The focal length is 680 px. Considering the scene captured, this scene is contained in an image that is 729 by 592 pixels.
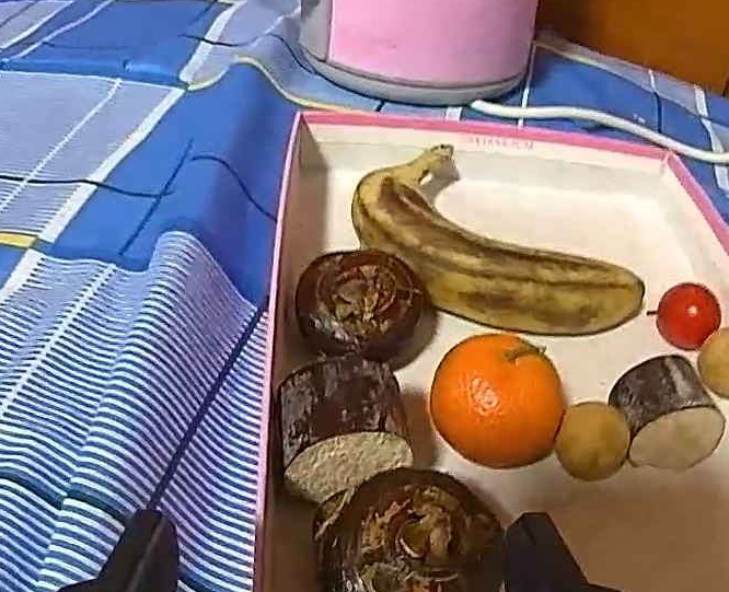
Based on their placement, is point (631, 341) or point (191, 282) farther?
point (631, 341)

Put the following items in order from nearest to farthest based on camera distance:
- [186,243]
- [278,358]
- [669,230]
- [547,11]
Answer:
[278,358], [186,243], [669,230], [547,11]

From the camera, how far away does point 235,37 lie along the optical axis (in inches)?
15.71

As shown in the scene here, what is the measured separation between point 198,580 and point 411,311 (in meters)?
0.106

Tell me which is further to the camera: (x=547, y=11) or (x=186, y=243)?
(x=547, y=11)

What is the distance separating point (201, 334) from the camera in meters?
0.209

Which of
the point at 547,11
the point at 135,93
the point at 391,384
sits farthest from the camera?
the point at 547,11

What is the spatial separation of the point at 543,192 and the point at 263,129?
0.136 metres

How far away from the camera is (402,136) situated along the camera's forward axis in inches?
11.83

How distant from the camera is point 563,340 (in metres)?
0.240

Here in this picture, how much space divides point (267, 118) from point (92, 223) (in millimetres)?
103

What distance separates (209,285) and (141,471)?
0.078m

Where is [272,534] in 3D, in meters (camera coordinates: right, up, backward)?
(-0.024, -0.063, -0.170)

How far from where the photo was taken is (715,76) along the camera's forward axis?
48.0 cm

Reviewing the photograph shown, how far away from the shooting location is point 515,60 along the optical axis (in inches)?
14.70

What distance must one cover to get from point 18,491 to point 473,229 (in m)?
0.207

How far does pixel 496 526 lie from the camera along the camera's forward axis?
6.35 inches

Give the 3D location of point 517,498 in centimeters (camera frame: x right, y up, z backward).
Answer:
(4.6, -5.9, -19.0)

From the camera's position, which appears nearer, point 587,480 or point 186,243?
point 587,480

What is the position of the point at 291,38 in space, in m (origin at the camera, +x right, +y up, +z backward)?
(-0.044, 0.162, -0.400)

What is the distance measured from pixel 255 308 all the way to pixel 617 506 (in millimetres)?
140

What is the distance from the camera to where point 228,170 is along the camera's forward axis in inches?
10.56

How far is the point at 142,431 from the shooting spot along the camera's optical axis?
0.170 meters
